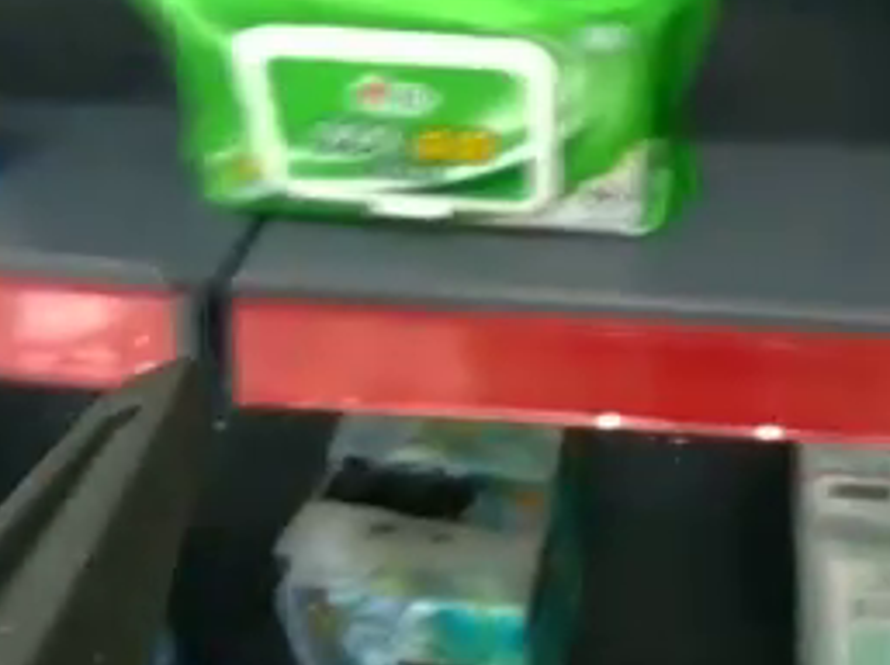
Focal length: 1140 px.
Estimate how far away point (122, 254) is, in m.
0.430
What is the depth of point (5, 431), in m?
0.860
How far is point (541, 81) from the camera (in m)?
0.391
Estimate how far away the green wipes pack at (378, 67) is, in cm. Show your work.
Actual size ≈ 18.6 cm
Edges: (173, 57), (688, 84)
Size in pixels = √((688 − 173)² + (84 − 57)²) = 516 px
Distance = focal length × actual size / size in pixels = 1140 × 18.6 / 516 = 41.1 cm
